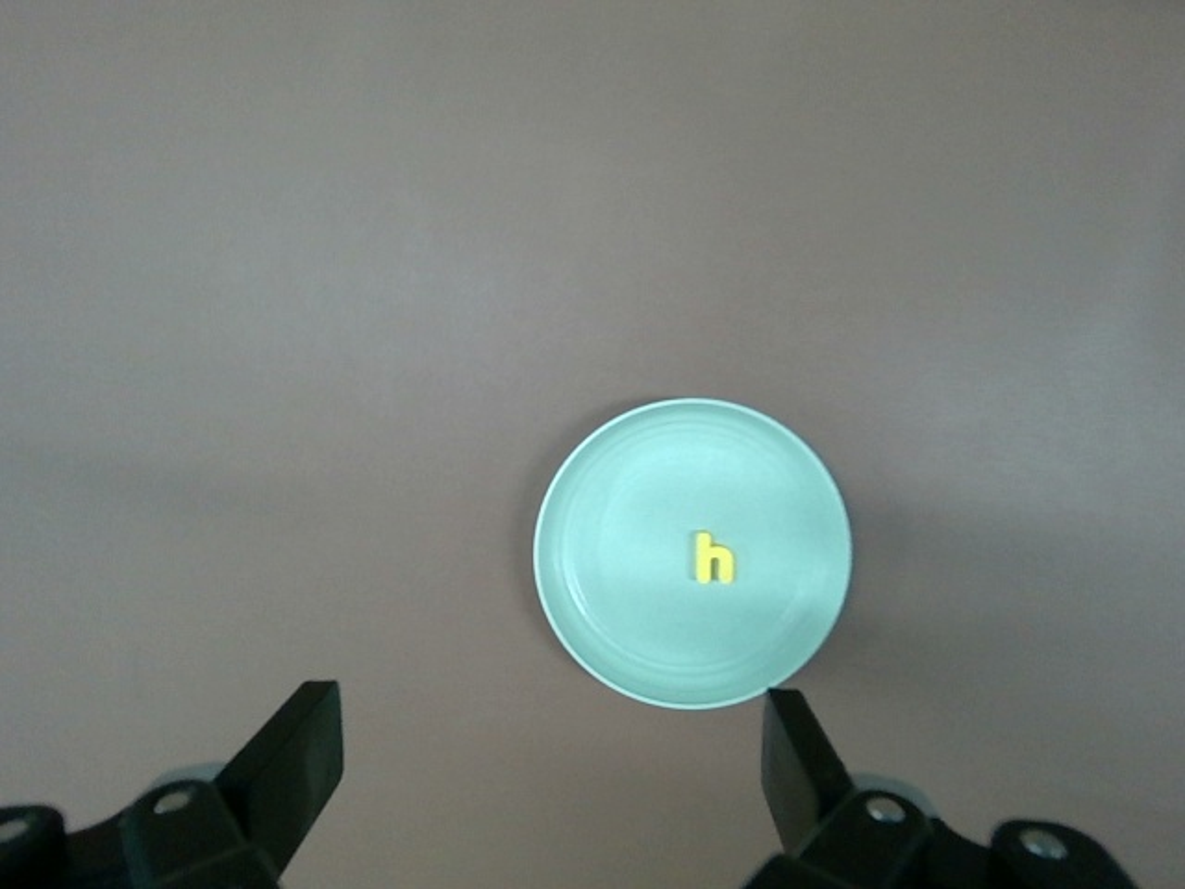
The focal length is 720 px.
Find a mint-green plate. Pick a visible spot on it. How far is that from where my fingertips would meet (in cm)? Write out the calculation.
Where the fingertips would meet: pixel (553, 723), depth ~ 16.4 cm
Mint-green plate: pixel (693, 536), depth ~ 47.4 cm
Ahead = object depth - fingertip depth = 47.4 - 16.4 = 31.0 cm
Right of the fingertips ~ 7.3 cm
Down from the fingertips ~ -0.7 cm
Distance = sqrt(ahead**2 + right**2 + down**2) = sqrt(31.0**2 + 7.3**2 + (-0.7)**2) = 31.9 cm
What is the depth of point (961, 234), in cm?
46.1
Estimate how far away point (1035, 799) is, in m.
0.48
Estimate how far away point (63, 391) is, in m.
0.49
